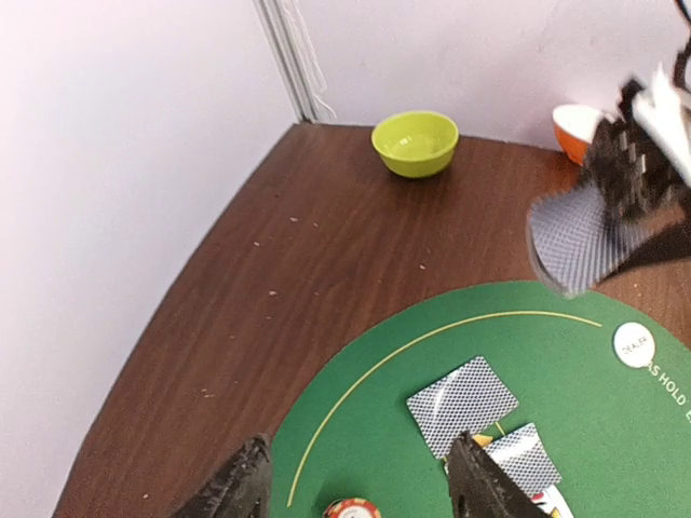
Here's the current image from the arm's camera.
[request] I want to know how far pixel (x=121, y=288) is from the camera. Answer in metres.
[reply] 0.393
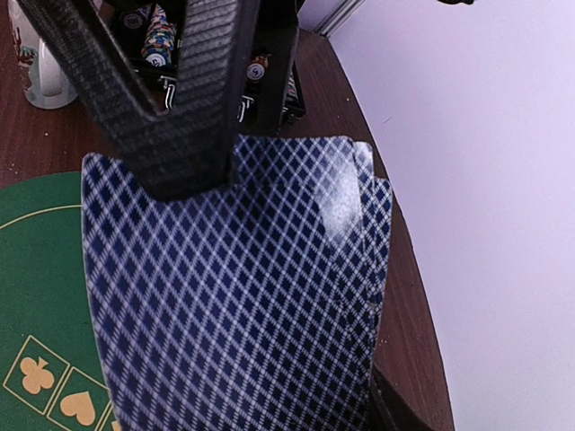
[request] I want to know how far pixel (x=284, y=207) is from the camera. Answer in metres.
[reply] 0.071
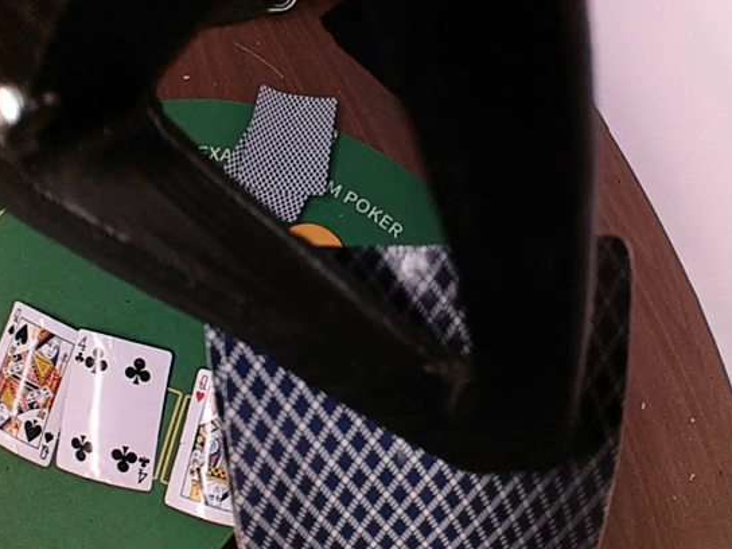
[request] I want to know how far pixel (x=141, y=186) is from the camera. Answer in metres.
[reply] 0.041
